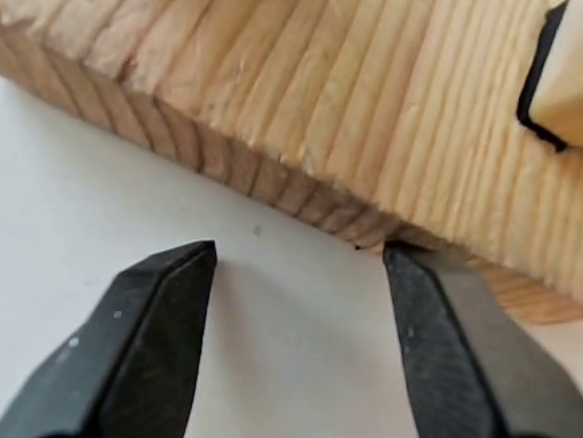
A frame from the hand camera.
Relative to the camera, is the spot at [32, 140] farther off than the spot at [148, 59]?
[1] No
[2] Yes
2
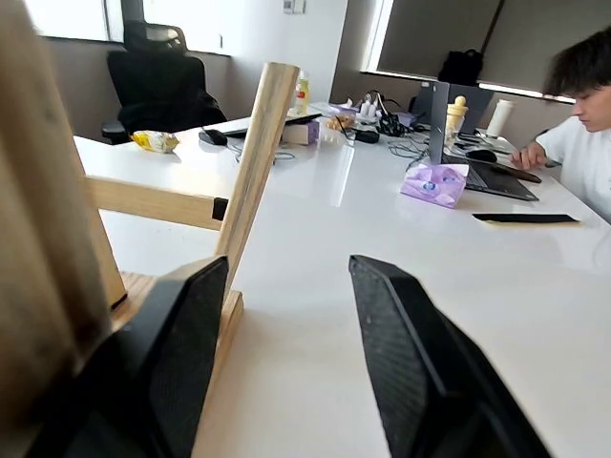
Relative to the camera, is the spot at [135, 149] farther off than the spot at [27, 357]?
[1] Yes
[2] No
1
